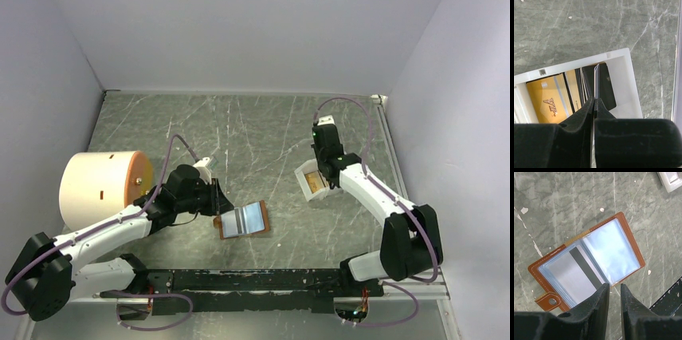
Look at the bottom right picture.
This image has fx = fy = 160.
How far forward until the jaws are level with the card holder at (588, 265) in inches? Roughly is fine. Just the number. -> 3
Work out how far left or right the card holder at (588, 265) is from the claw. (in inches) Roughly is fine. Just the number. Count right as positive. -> -2
